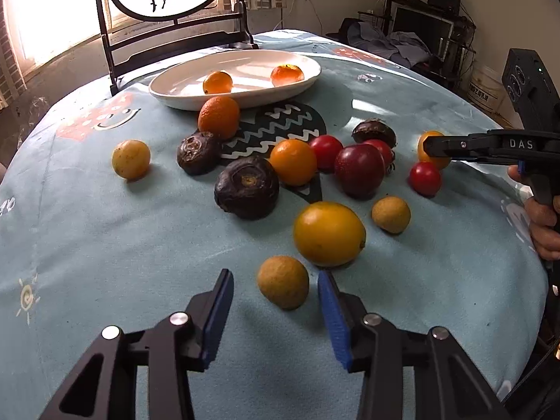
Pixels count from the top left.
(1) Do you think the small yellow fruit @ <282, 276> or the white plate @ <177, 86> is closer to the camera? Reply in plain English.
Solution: Should be the small yellow fruit.
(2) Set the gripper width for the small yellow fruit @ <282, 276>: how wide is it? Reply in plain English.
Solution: That'd be about 2.9 centimetres.
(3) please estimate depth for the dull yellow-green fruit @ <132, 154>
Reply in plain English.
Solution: It's 18.1 centimetres away.
